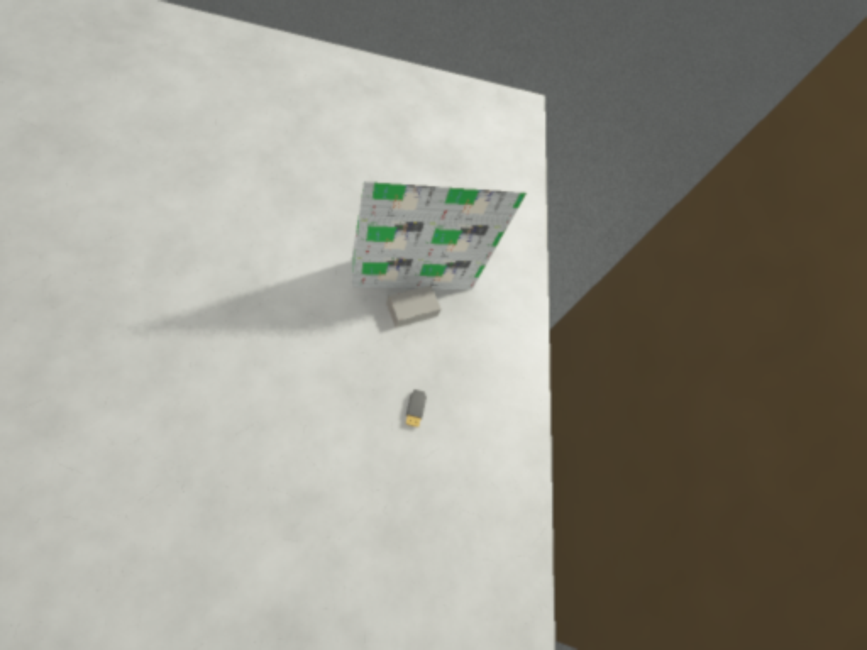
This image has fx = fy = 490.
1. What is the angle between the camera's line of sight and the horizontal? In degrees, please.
~63 deg
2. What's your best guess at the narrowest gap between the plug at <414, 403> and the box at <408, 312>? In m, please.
~0.074m
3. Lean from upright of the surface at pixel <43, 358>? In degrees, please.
~90 deg
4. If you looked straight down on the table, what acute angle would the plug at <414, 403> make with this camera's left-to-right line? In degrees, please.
~79 deg
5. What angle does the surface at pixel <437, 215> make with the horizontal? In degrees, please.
~90 deg
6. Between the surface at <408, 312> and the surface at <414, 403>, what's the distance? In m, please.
~0.099m
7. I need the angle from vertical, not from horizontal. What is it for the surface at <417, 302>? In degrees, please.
~90 deg
